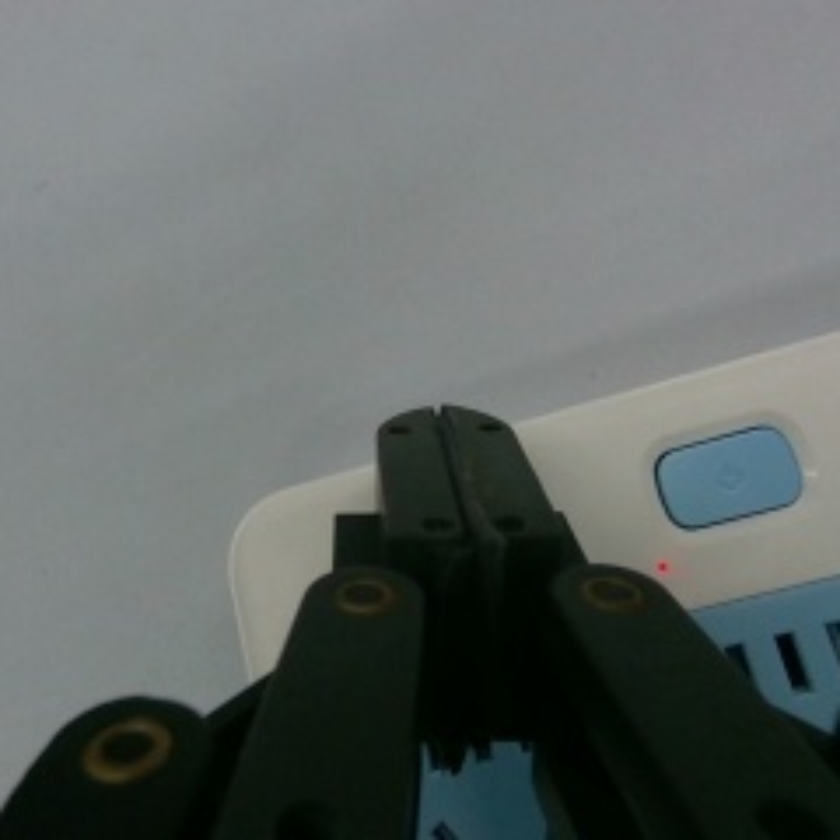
how long the blue button at pixel [729, 477] is?
It's about 18 mm long.
Give your best guess for how wide the blue button at pixel [729, 477] is.
11 mm
Give me the depth of the blue button at pixel [729, 477].
104 mm or so.
